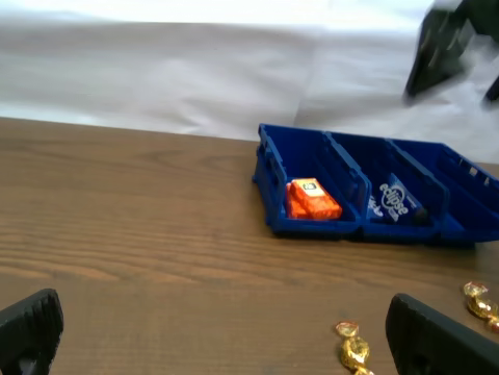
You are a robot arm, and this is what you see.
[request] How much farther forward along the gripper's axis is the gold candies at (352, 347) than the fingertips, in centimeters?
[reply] Something like 12.7 cm.
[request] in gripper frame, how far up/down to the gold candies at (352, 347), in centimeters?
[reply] Go 16.9 cm down.
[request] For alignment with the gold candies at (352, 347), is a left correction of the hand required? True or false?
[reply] False.
